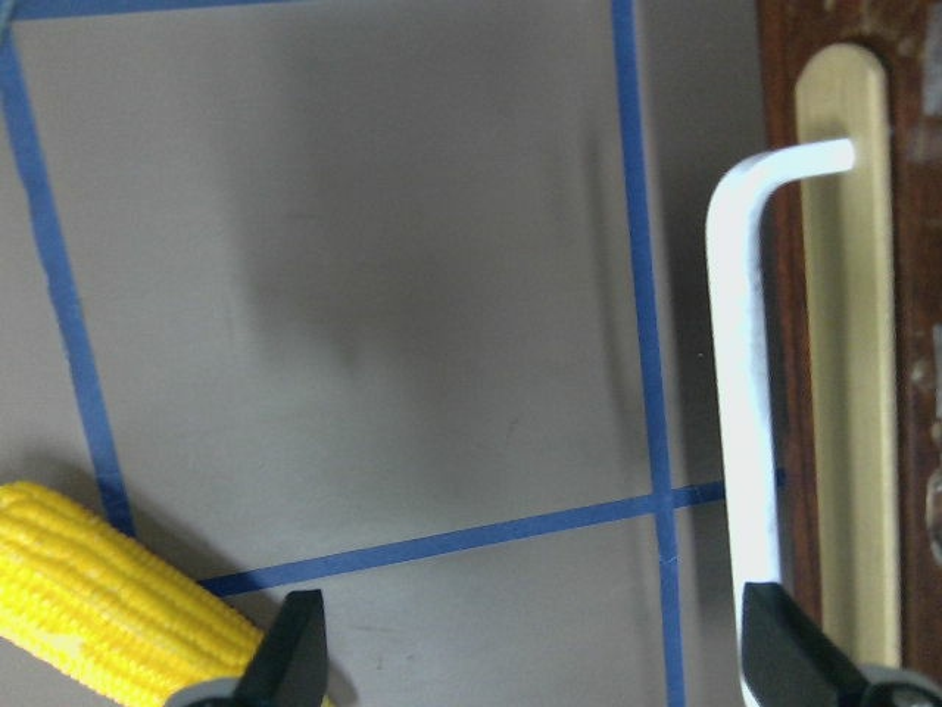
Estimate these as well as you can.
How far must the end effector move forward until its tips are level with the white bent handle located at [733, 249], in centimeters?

Roughly 1.2 centimeters ahead of the tips.

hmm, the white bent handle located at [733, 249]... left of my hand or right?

right

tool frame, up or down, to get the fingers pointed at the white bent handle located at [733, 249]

Move up.

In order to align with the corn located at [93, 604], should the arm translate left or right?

Going by the photo, left.

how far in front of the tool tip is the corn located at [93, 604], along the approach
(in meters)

Something like 0.083 meters.

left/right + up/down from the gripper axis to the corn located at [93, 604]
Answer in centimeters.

It's 15.3 centimeters to the left and 4.3 centimeters down.

